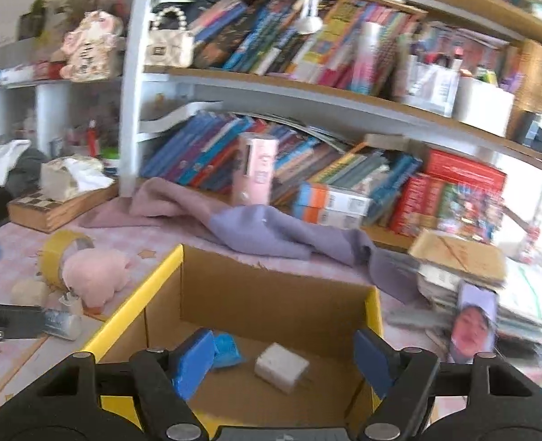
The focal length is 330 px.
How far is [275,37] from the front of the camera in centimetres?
66.8

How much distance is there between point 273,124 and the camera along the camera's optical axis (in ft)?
2.421

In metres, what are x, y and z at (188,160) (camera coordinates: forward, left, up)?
(0.801, 0.202, 0.147)

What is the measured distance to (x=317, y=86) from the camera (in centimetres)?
62.3

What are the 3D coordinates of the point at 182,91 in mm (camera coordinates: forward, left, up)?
(930, 262, 385)

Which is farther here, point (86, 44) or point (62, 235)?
point (86, 44)

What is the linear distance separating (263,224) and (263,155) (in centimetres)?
14.4

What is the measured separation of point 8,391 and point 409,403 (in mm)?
411

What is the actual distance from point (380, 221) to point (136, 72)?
654 mm

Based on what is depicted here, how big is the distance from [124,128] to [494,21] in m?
0.878

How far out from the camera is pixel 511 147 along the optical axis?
553mm

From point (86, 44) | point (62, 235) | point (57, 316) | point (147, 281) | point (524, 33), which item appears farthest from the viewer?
point (86, 44)

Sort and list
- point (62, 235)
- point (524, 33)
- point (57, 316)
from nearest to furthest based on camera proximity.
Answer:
point (57, 316) → point (62, 235) → point (524, 33)

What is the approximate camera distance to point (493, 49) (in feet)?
1.853

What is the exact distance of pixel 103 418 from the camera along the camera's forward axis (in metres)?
0.052

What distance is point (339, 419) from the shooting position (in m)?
0.317

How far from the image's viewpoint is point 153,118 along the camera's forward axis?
82.0 cm

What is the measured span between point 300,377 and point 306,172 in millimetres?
489

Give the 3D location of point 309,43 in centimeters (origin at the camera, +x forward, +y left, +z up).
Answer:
(65.5, -7.8, 38.2)

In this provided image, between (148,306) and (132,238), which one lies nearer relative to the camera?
(148,306)

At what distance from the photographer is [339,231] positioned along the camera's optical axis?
25.98 inches

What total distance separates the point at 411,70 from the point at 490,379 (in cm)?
62.4

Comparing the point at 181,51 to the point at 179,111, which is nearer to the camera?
the point at 181,51
